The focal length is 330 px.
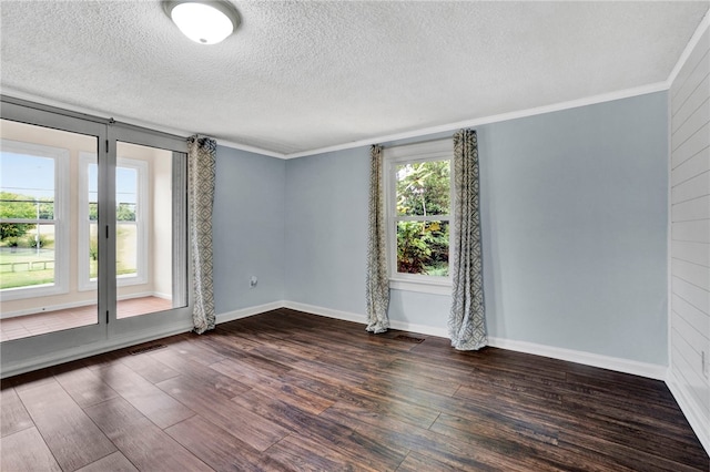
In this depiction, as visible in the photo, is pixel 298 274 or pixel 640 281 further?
pixel 298 274

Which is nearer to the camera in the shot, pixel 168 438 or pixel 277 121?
pixel 168 438

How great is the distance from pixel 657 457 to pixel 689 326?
94 centimetres

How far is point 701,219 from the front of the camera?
6.66 ft

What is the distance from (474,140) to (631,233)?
5.46ft

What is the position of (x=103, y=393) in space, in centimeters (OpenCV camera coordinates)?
(-195, 123, 256)

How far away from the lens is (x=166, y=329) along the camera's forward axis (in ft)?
12.9

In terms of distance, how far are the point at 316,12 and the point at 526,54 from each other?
57.2 inches

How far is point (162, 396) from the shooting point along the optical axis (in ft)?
8.31

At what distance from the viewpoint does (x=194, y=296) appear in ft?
13.6

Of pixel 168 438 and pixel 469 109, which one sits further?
pixel 469 109

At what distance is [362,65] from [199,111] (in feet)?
6.21

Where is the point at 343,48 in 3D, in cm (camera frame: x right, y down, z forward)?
(-8, -123, 216)

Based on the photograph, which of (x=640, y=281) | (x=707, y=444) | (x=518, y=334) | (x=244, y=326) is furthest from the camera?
(x=244, y=326)

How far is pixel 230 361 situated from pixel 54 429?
1.30 metres

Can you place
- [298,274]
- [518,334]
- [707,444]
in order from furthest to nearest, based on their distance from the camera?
[298,274]
[518,334]
[707,444]

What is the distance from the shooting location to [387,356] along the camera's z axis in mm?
3334

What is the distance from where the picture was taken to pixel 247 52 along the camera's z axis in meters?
2.20

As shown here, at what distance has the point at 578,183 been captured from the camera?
309 centimetres

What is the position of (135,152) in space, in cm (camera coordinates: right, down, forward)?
(-248, -95, 373)

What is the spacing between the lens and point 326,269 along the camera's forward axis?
4.89 metres

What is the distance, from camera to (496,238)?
3.51 m

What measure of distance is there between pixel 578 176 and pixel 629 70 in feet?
3.01
